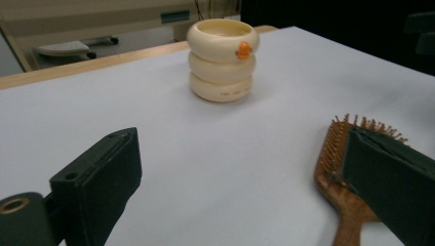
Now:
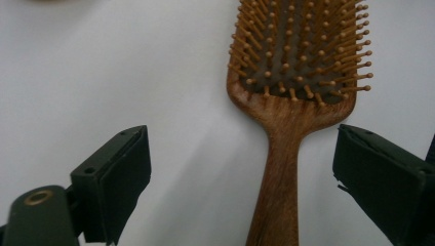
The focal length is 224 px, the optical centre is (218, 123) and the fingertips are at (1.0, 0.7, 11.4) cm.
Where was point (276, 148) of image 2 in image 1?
[346, 219]
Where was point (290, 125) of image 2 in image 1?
[356, 209]
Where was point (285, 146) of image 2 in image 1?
[352, 219]
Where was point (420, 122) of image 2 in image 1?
out of view
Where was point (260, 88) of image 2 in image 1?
[337, 181]
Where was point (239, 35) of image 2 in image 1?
[327, 148]
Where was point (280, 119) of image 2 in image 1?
[349, 203]
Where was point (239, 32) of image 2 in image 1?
[327, 148]
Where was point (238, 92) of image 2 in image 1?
[322, 180]
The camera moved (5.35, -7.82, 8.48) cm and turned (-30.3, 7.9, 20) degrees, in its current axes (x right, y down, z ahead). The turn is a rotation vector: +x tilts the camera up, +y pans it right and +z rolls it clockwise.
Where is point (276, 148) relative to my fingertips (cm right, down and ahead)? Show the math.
In image 1: (346, 219)
Lens distortion: small
Corrected for the turn = (346, 219) rotated by (30.3, -7.9, -20) degrees = (308, 56)
Disparity in y = 56 - 148 = -92 px
Pixels from centre = 56 - 123 = -67 px
Depth = (focal length * move down - pixels from centre * move ahead) / disparity = (224 * (-7.82) - (-67) * 8.48) / (-92) = (-1751.68 - (-568.16)) / (-92) = -1183.52 / (-92) = 12.9 cm
Right of the camera = (x - centre x) * depth / focal length = (276 - 218) * 12.9 / 224 = 3.3 cm
Down from the camera = (y - centre y) * depth / focal length = (148 - 123) * 12.9 / 224 = 1.4 cm
From the fingertips = (right, down, depth) - fingertips = (3.3, 1.4, 12.9) - (1.0, 0.7, 11.4) = (2.3, 0.7, 1.5) cm
Between the fingers? maybe
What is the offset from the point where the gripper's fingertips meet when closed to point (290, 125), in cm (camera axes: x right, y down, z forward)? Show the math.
In image 1: (356, 209)
Lens distortion: small
Corrected for the turn = (356, 209) rotated by (30.3, -7.9, -20) degrees = (315, 44)
Disparity in y = 44 - 125 = -81 px
Pixels from centre = 44 - 123 = -79 px
Depth = (focal length * move down - pixels from centre * move ahead) / disparity = (224 * (-7.82) - (-79) * 8.48) / (-81) = (-1751.68 - (-669.92)) / (-81) = -1081.76 / (-81) = 13.4 cm
Right of the camera = (x - centre x) * depth / focal length = (290 - 218) * 13.4 / 224 = 4.3 cm
Down from the camera = (y - centre y) * depth / focal length = (125 - 123) * 13.4 / 224 = 0.1 cm
From the fingertips = (right, down, depth) - fingertips = (4.3, 0.1, 13.4) - (1.0, 0.7, 11.4) = (3.3, -0.6, 2.0) cm
Between the fingers? no
